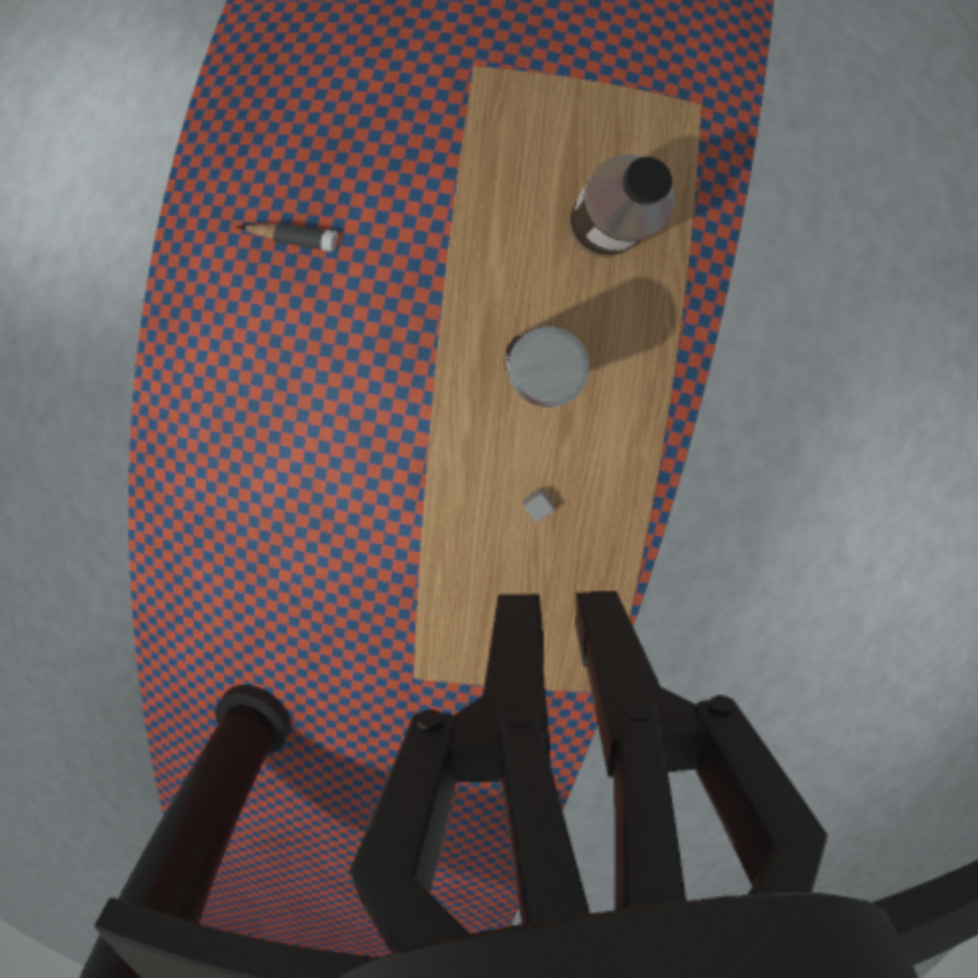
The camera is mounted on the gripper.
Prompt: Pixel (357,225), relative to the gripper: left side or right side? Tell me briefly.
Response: Going by the photo, left.

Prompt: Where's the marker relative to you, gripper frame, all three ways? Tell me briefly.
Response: 20 centimeters to the left, 15 centimeters up and 36 centimeters forward, relative to the hand.

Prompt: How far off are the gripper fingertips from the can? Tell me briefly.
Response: My estimate: 24 centimeters.

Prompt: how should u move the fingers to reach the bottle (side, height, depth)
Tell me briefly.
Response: It needs 6 centimeters to the right, 15 centimeters up and 25 centimeters forward.

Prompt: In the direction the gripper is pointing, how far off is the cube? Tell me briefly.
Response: Around 35 centimeters to go.

